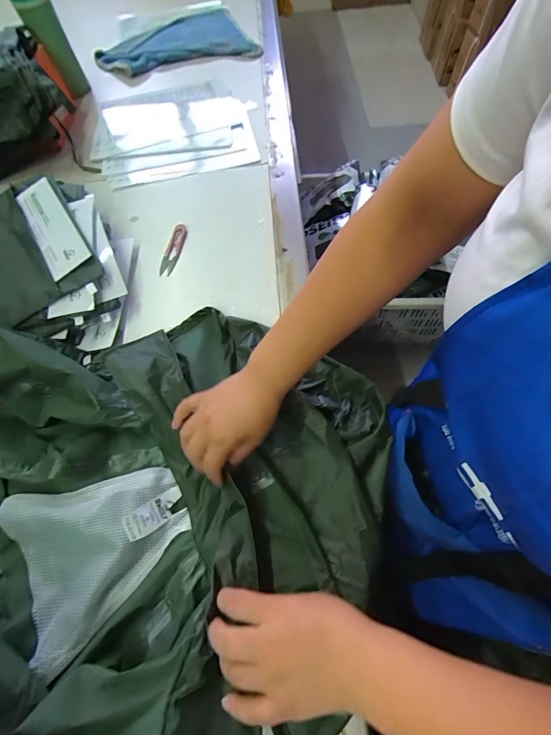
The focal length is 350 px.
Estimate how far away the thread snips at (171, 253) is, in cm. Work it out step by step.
Edge pixels: (182, 224), (162, 276)
True size ≈ 9.2 cm
Size in pixels = sqrt((182 - 162)^2 + (276 - 224)^2) = 56 px
Depth = focal length * true size / size in pixels = 350 * 9.2 / 56 = 57.5 cm
